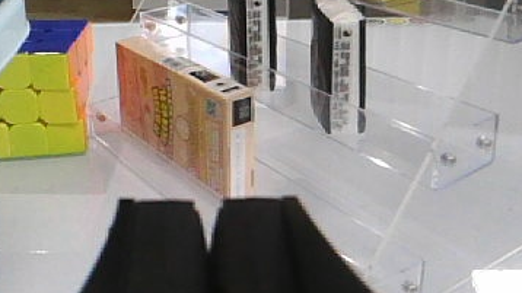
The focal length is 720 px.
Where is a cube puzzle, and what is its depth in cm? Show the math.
Location: (40, 95)
Edges: (41, 21), (41, 155)
Apparent span = 155 - 21 = 134 px
Real span ≈ 11.4 cm
Distance = focal length · real span / apparent span = 720 · 11.4 / 134 = 61.3 cm
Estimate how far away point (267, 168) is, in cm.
55.0
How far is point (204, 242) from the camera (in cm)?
10.0
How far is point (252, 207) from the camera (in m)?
0.108
